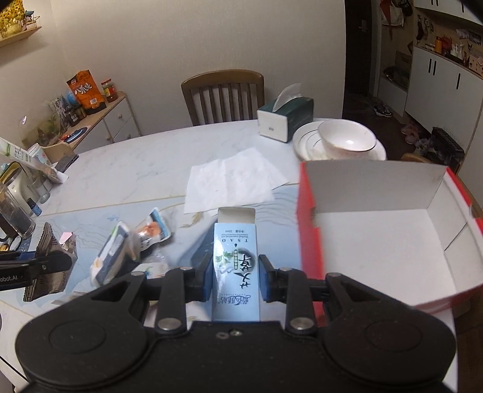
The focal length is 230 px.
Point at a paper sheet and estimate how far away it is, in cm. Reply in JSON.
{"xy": [242, 179], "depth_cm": 45.4}
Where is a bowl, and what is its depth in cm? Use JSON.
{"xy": [346, 139], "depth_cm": 40.5}
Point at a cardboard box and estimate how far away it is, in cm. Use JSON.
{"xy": [396, 227], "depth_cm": 32.2}
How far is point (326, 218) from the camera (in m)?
0.36
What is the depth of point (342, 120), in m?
0.41
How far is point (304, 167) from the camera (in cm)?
29.2
